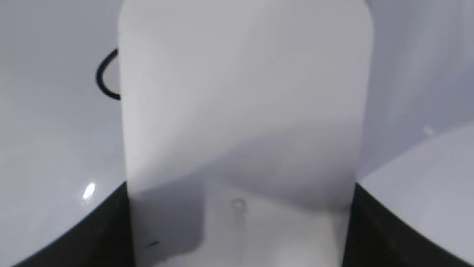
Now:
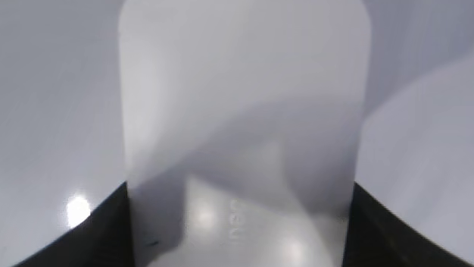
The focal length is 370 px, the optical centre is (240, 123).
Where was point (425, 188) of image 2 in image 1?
out of view
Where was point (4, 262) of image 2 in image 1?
hidden
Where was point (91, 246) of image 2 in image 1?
on the gripper
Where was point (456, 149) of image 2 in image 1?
out of view
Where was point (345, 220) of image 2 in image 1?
on the gripper
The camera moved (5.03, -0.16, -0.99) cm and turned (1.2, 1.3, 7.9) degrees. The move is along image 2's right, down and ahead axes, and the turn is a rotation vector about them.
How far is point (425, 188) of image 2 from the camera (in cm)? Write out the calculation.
Same point in image 1: out of view, so can't triangulate
Depth ≈ 17.6 cm
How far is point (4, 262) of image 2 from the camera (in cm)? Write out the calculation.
Same point in image 1: hidden, so can't triangulate
Depth ≈ 17.0 cm
